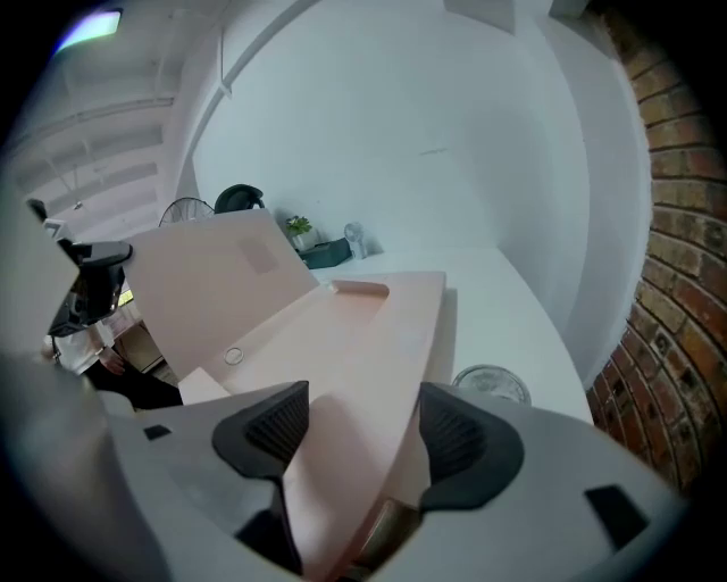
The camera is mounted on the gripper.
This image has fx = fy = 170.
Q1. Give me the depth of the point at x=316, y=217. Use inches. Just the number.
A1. 27.1

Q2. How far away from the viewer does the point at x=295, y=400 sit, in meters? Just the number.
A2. 0.077

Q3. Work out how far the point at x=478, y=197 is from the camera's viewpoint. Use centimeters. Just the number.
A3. 39.6

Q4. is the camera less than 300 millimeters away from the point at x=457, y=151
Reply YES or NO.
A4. NO.

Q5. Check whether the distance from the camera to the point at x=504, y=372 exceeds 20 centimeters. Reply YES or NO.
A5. NO.

